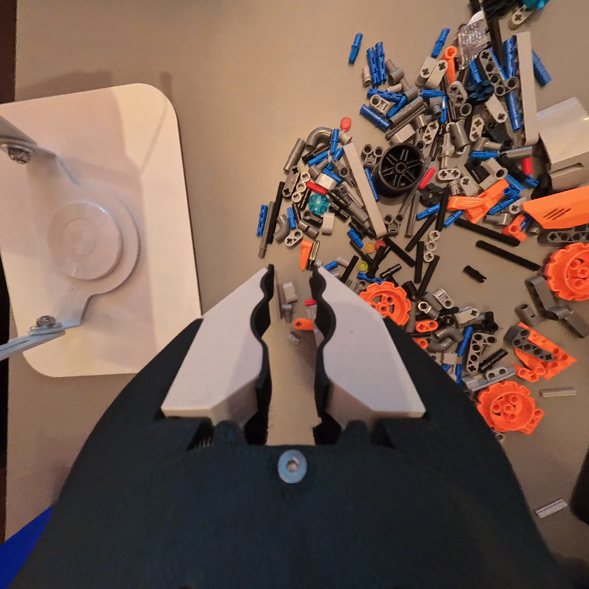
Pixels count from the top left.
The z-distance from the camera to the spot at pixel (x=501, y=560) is 1.5 in.
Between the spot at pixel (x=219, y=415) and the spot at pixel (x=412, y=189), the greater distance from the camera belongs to the spot at pixel (x=412, y=189).
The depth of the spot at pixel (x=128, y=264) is 7.8 in.
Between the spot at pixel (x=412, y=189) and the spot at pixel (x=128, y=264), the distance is 8.9 in.
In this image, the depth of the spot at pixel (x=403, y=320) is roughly 7.1 in.
